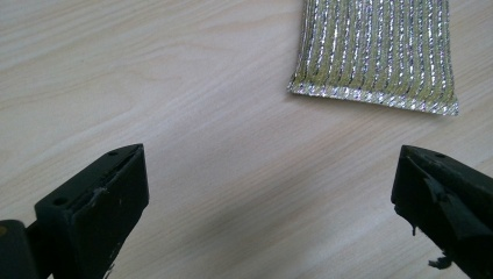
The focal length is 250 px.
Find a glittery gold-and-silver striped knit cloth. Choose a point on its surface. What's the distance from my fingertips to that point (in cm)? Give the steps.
Where the fingertips would meet: at (268, 156), depth ≈ 11.4 cm
Glittery gold-and-silver striped knit cloth: at (373, 61), depth ≈ 15.5 cm
Forward = object depth - fingertip depth = 15.5 - 11.4 = 4.1 cm
Right of the fingertips ≈ 6.9 cm
Down from the fingertips ≈ -5.6 cm
Straight-line distance = √(forward² + right² + down²) = √(4.1² + 6.9² + (-5.6)²) = 9.8 cm
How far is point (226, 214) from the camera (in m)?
0.138
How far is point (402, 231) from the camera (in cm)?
13.6
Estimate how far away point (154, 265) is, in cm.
13.1
